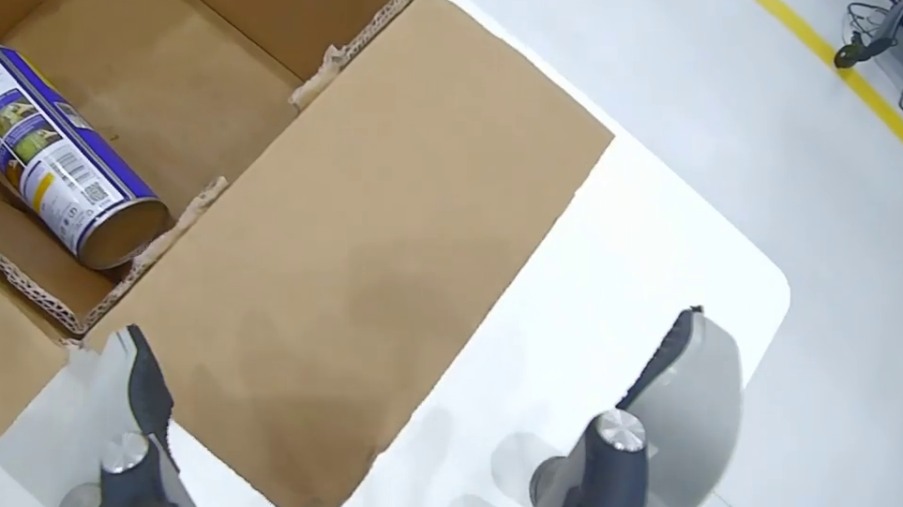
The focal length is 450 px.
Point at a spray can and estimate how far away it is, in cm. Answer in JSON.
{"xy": [63, 170], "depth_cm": 27.1}
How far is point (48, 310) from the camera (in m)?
0.178
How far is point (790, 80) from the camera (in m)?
1.269
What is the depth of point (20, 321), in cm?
17.1
